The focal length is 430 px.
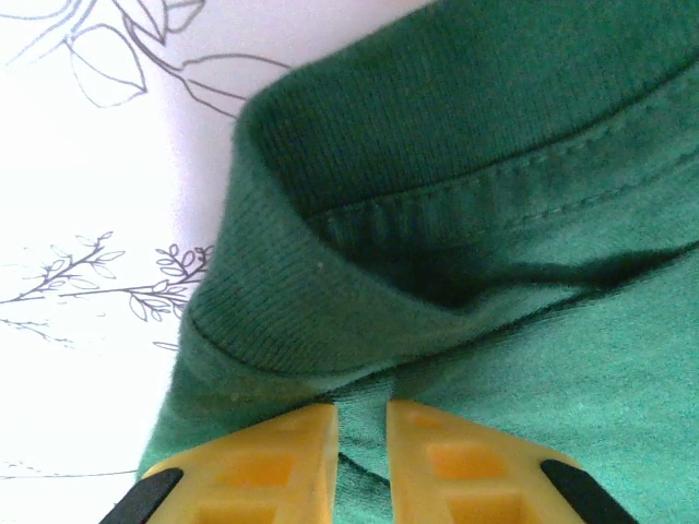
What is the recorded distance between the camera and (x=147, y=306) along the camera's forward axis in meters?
0.075

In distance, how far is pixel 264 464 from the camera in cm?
7.1

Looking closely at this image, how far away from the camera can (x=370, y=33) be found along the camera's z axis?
0.181 ft

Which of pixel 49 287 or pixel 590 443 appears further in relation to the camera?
pixel 590 443

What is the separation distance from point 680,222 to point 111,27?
0.087 metres

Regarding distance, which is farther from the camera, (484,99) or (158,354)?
(158,354)

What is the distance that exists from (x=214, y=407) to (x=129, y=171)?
4.0 cm

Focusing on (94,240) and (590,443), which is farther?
(590,443)

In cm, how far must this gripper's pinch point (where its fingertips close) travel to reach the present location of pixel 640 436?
6.3

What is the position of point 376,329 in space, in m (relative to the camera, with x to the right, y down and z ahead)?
(0.003, 0.010, 0.064)

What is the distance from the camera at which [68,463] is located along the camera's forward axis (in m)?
0.097

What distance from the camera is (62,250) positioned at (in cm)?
6.8

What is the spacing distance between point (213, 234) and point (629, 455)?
105mm

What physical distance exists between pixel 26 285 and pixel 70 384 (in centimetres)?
2.4

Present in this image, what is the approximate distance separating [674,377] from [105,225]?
0.111 metres

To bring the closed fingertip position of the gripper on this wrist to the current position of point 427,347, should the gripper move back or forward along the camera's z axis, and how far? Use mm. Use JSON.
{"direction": "back", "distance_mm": 19}

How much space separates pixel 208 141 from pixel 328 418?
0.176 feet

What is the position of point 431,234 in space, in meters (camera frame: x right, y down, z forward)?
(0.012, -0.004, 0.064)

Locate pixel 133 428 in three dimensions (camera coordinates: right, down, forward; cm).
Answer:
(-4.8, 3.6, 9.3)

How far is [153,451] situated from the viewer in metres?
0.093

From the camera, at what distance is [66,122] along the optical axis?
57 mm

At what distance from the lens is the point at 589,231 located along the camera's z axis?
66 mm

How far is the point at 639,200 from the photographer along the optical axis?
0.064m

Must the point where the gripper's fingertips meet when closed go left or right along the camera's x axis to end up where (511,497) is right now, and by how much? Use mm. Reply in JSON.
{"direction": "right", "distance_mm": 20}

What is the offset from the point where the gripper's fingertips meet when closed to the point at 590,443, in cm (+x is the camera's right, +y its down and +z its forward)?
(5.2, 0.7, 0.2)
